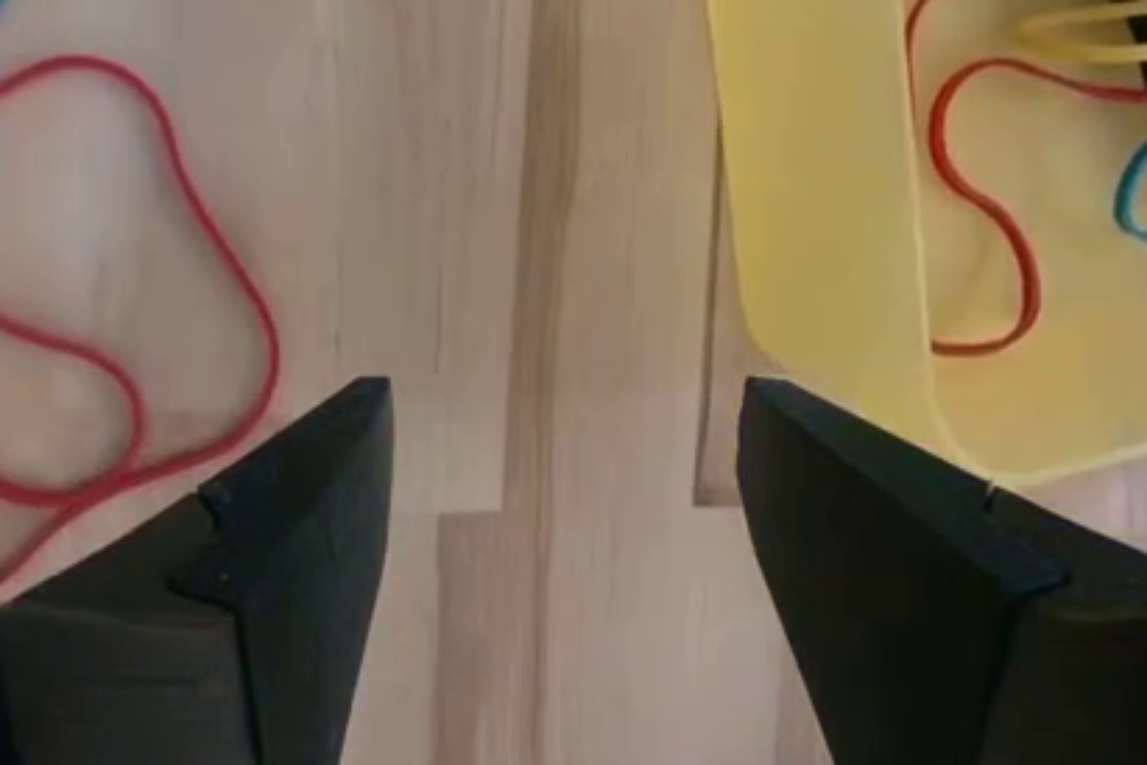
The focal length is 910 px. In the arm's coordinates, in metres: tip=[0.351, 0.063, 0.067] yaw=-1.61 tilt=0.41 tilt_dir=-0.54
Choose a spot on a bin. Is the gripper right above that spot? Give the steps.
Bin: pixel (807, 249)
Going straight down, the gripper lands at: (472, 364)
Error right in the image ~ 0.057 m
Error up in the image ~ 0.023 m
Image right, in the arm's axes = (cos(yaw), sin(yaw)) = (cos(-1.61), sin(-1.61)) = (-0.039, -0.999)
Image up, in the arm's axes = (-sin(yaw), cos(yaw)) = (0.999, -0.039)
Move = error right * image right + error up * image up = 0.057 * (-0.039, -0.999) + 0.023 * (0.999, -0.039) = (0.021, -0.058) m
Goal = tip + move = (0.351, 0.063) + (0.021, -0.058) = (0.372, 0.005) m
Length of the move = sqrt(0.021**2 + (-0.058)**2) = 0.062 m
Lined up (within 0.02 m)? 0.062 >= 0.02, so no
